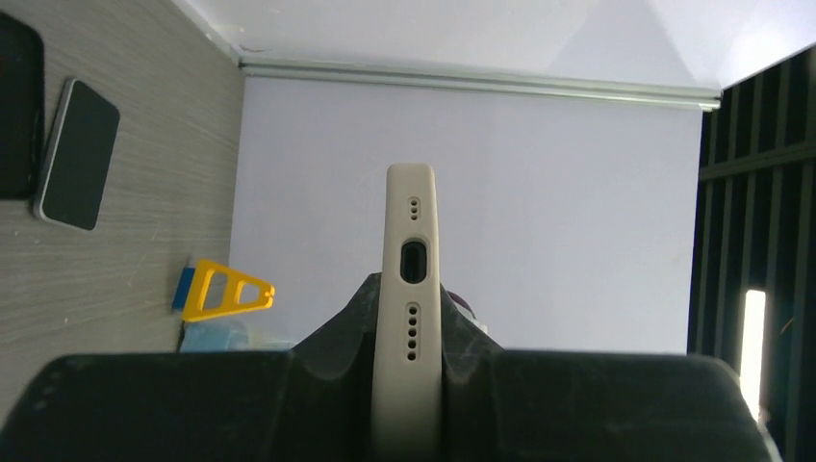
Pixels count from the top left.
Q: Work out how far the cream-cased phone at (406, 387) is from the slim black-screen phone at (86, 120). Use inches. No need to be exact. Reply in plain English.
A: The distance separating the cream-cased phone at (406, 387) and the slim black-screen phone at (86, 120) is roughly 20 inches.
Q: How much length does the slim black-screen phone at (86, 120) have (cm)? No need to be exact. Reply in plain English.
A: The true length of the slim black-screen phone at (86, 120), not its pixel size, is 14 centimeters.
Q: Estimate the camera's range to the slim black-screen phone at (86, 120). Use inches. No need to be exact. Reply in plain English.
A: The distance between the lens and the slim black-screen phone at (86, 120) is 17 inches.
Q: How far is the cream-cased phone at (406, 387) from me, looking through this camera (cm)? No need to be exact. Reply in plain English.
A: The z-distance from the camera to the cream-cased phone at (406, 387) is 8 centimeters.
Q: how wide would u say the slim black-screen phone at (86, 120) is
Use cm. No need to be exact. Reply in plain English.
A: The estimated width of the slim black-screen phone at (86, 120) is 7 centimeters.
